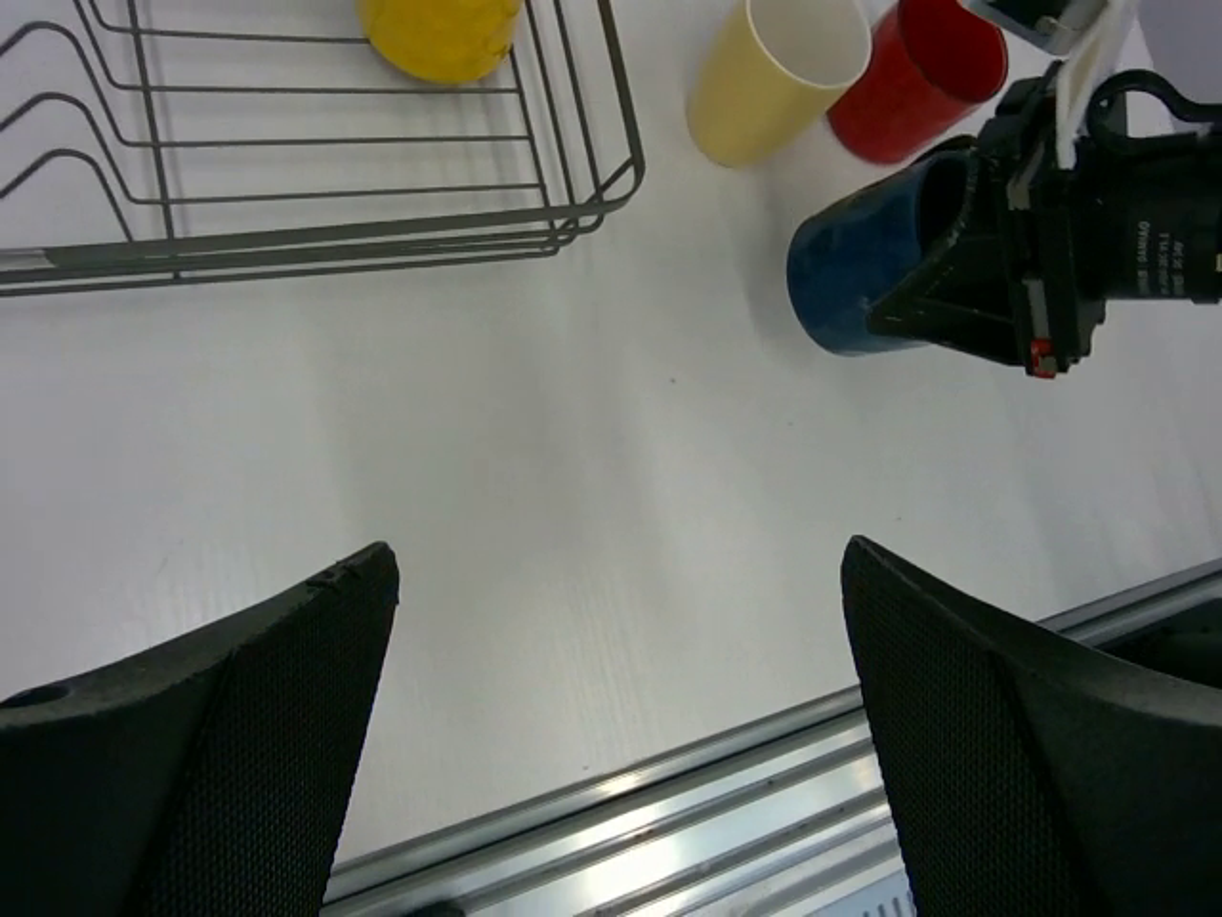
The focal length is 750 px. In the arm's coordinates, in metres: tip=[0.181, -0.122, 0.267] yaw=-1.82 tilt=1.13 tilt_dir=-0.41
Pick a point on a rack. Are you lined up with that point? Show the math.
Rack: at (235, 142)
Going straight down, the gripper lands at: (456, 604)
Gap right in the image ≈ -0.127 m
Gap up in the image ≈ 0.234 m
Image right, in the arm's axes = (cos(yaw), sin(yaw)) = (cos(-1.82), sin(-1.82)) = (-0.247, -0.969)
Image up, in the arm's axes = (-sin(yaw), cos(yaw)) = (0.969, -0.247)
Move = gap right * image right + gap up * image up = -0.127 * (-0.247, -0.969) + 0.234 * (0.969, -0.247) = (0.258, 0.065) m
Goal = tip + move = (0.181, -0.122) + (0.258, 0.065) = (0.439, -0.057) m
Length of the move = sqrt(0.258^2 + 0.065^2) = 0.266 m
Lined up (within 0.02 m)? 0.266 >= 0.02, so no
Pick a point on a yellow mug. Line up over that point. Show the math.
Yellow mug: at (440, 39)
Going straight down, the gripper lands at: (456, 604)
Gap right in the image ≈ -0.030 m
Gap up in the image ≈ 0.280 m
Image right, in the arm's axes = (cos(yaw), sin(yaw)) = (cos(-1.82), sin(-1.82)) = (-0.247, -0.969)
Image up, in the arm's axes = (-sin(yaw), cos(yaw)) = (0.969, -0.247)
Move = gap right * image right + gap up * image up = -0.030 * (-0.247, -0.969) + 0.280 * (0.969, -0.247) = (0.279, -0.040) m
Goal = tip + move = (0.181, -0.122) + (0.279, -0.040) = (0.460, -0.162) m
Length of the move = sqrt(0.279^2 + (-0.040)^2) = 0.282 m
Lined up before moving (within 0.02 m)? 0.282 >= 0.02, so no
